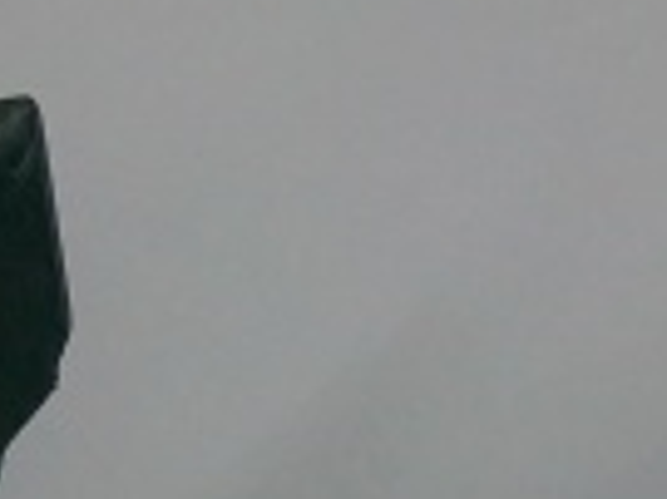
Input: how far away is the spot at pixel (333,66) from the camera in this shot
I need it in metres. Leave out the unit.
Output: 0.27
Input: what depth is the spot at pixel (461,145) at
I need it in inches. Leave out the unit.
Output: 9
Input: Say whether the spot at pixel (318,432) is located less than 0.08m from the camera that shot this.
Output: no
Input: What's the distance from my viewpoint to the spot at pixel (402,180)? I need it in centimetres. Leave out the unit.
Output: 23
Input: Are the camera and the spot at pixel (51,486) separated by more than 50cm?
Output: no
